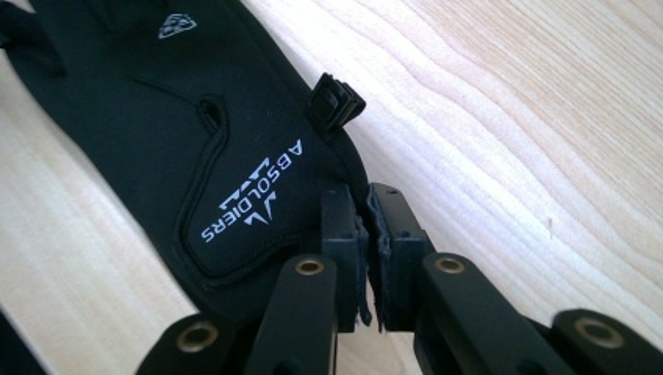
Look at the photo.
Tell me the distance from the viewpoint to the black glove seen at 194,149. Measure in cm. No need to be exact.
16 centimeters
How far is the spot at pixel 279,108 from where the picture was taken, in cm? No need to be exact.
15 centimeters
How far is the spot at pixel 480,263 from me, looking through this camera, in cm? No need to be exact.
16 centimeters
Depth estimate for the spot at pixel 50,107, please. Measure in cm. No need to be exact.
17 centimeters
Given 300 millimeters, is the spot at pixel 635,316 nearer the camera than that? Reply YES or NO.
YES
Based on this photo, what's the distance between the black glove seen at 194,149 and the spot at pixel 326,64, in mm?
81 millimeters
